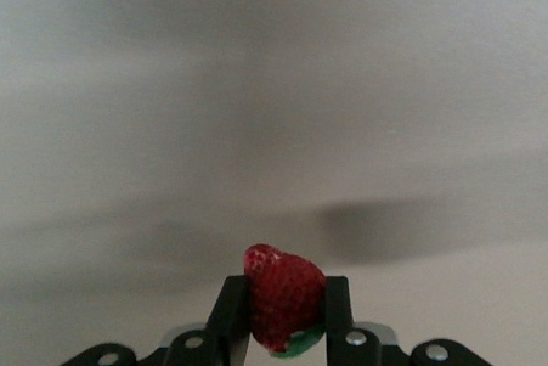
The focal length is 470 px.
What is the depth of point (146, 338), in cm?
21.9
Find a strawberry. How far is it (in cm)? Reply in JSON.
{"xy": [286, 283], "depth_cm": 14.7}
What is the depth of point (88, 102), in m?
0.178
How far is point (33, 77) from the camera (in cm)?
17.5
